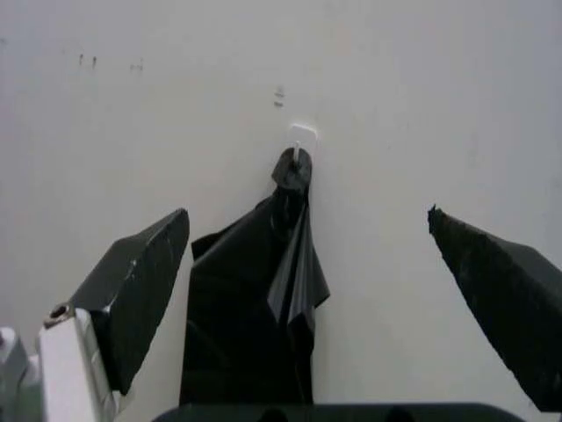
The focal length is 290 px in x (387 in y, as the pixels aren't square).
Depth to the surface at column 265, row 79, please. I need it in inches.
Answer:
Around 19.6 inches.
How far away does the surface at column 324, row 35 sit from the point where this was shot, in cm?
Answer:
About 47.9 centimeters from the camera.
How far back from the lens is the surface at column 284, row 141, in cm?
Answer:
Roughly 49.0 centimeters.
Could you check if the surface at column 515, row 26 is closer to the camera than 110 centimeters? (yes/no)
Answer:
yes
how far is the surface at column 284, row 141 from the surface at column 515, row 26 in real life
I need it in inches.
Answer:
Close to 14.9 inches.
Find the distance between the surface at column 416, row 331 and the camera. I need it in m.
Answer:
Around 0.452 meters.
